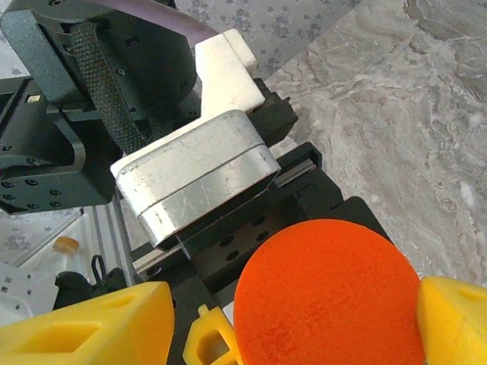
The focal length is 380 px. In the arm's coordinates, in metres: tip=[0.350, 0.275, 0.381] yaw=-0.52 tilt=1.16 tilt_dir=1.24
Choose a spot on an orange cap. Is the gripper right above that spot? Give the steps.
Orange cap: pixel (327, 292)
Where the gripper would land: (298, 299)
Offset right in the image ≈ 0.007 m
Offset up in the image ≈ 0.002 m
Image right, in the arm's axes = (cos(yaw), sin(yaw)) = (cos(-0.52), sin(-0.52)) = (0.868, -0.497)
Image up, in the arm's axes = (-sin(yaw), cos(yaw)) = (0.497, 0.868)
Move = offset right · image right + offset up · image up = 0.007 · (0.868, -0.497) + 0.002 · (0.497, 0.868) = (0.007, -0.002) m
Target = tip + move = (0.350, 0.275) + (0.007, -0.002) = (0.357, 0.273) m
Distance to move = √(0.007² + (-0.002)²) = 0.007 m
Lined up (within 0.02 m)? 0.007 < 0.02, so yes
